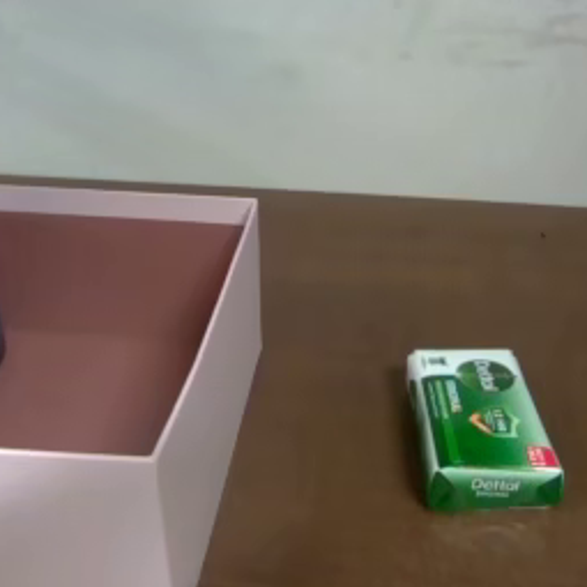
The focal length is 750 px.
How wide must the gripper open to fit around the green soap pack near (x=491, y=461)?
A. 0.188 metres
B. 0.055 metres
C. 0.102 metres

B

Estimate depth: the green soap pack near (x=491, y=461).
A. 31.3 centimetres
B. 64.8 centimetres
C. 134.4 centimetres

A

